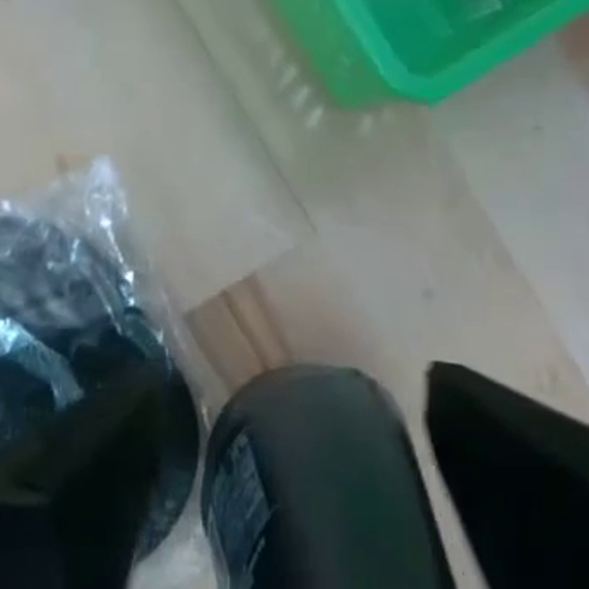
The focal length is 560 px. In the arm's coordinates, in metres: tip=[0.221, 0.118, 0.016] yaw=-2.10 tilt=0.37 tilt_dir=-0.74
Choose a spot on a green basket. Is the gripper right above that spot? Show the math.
Green basket: at (401, 33)
Where the gripper would land: (275, 355)
Error right in the image ≈ 0.032 m
Error up in the image ≈ 0.082 m
Image right, in the arm's axes = (cos(yaw), sin(yaw)) = (cos(-2.10), sin(-2.10)) = (-0.505, -0.863)
Image up, in the arm's axes = (-sin(yaw), cos(yaw)) = (0.863, -0.505)
Move = error right × image right + error up × image up = 0.032 × (-0.505, -0.863) + 0.082 × (0.863, -0.505) = (0.055, -0.069) m
Target = tip + move = (0.221, 0.118) + (0.055, -0.069) = (0.276, 0.049) m
Distance to move = √(0.055² + (-0.069)²) = 0.088 m
Lined up (within 0.02 m)? 0.088 ≥ 0.02, so no
